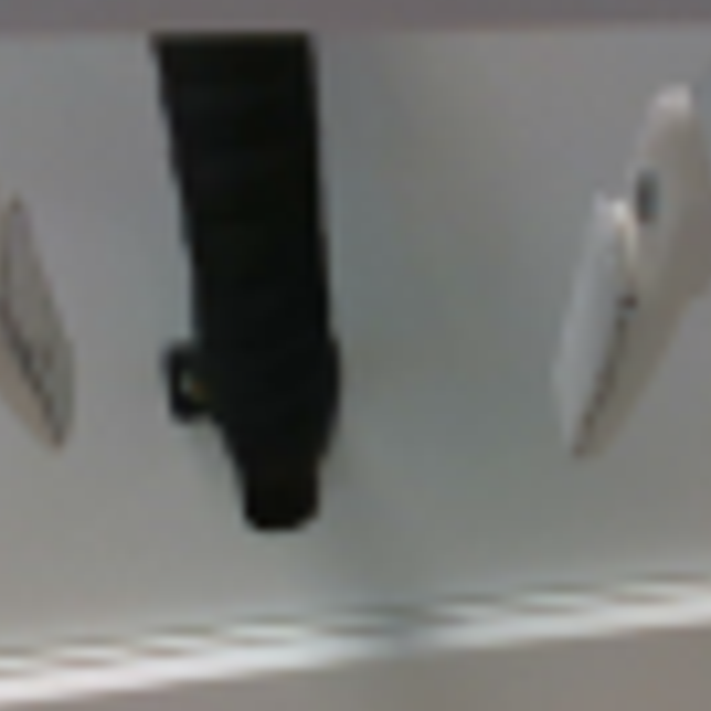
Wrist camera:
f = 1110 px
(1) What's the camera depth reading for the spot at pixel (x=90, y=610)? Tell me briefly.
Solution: Looks like 347 mm.
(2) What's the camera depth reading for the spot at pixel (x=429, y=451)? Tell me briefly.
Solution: Looks like 331 mm.
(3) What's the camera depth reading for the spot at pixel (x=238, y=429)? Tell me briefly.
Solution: Looks like 239 mm.
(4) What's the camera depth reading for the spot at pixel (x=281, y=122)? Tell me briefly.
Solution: Looks like 202 mm.
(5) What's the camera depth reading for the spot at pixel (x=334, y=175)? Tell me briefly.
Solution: Looks like 289 mm.
